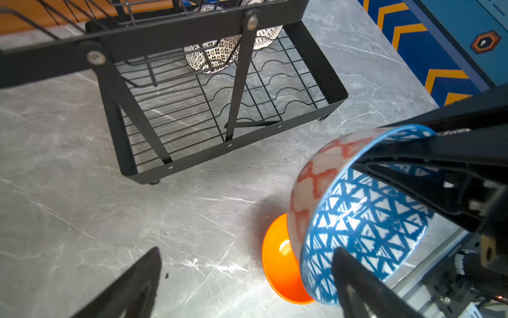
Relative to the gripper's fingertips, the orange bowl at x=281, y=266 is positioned 5cm right, 18cm down and 11cm forward.
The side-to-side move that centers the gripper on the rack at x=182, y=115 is 13cm left.
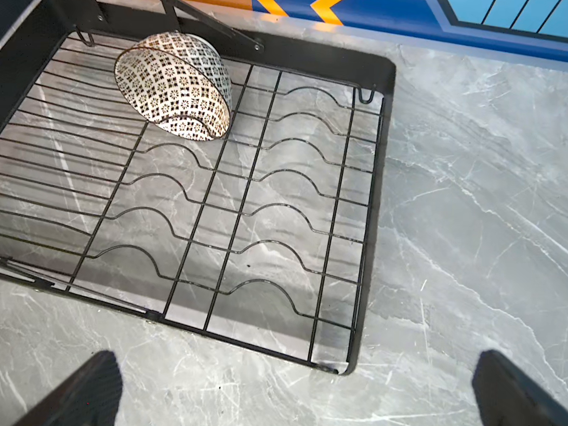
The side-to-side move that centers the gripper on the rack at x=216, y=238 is 9cm left.
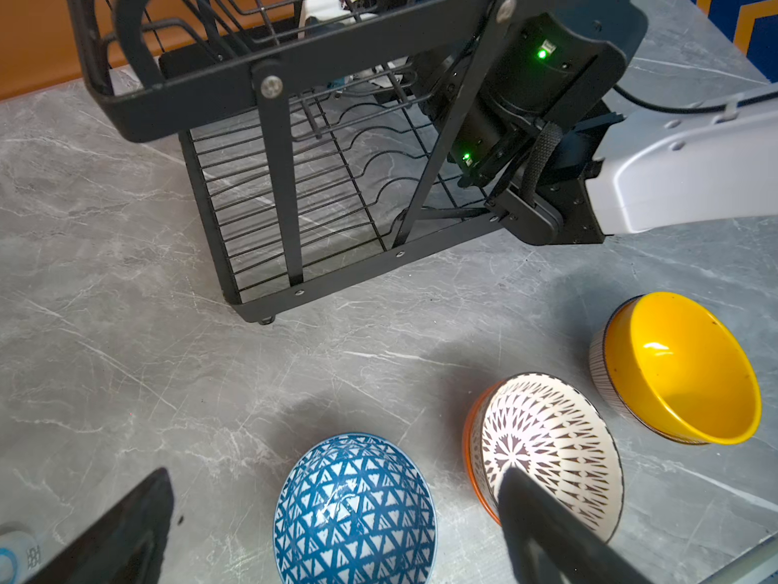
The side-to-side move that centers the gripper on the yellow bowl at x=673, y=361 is 30cm right.
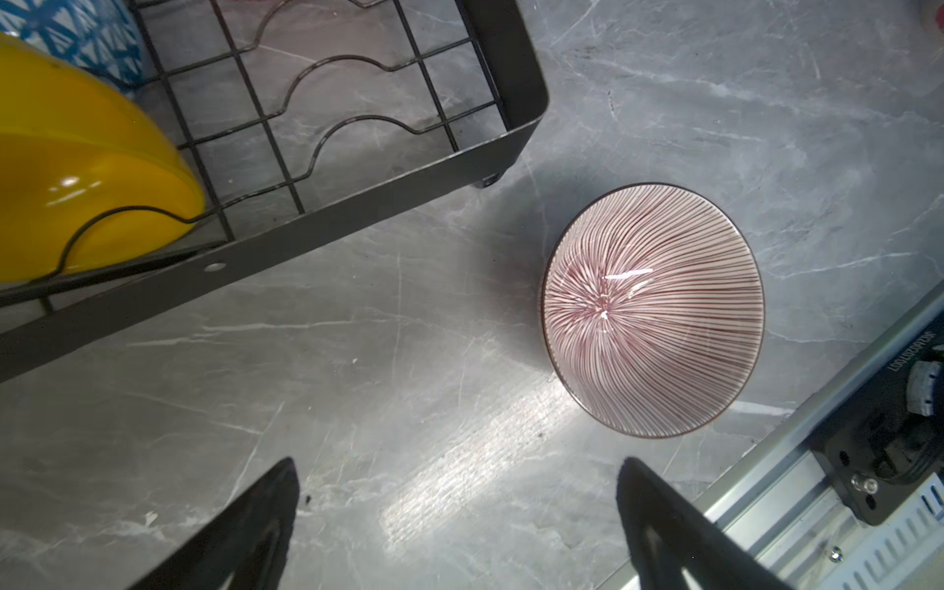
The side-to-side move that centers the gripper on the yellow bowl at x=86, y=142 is 12cm left.
